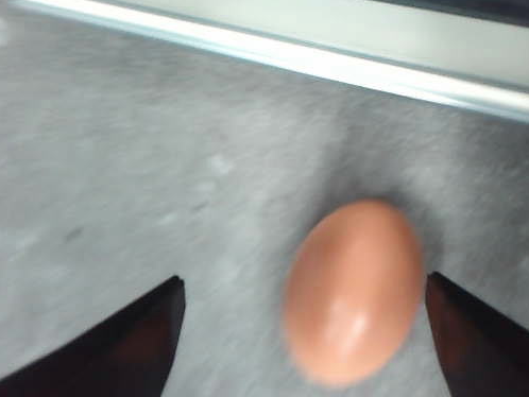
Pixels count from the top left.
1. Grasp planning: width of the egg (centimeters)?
4.3cm
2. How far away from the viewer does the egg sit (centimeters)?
14.6cm
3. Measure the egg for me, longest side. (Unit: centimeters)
6.2cm
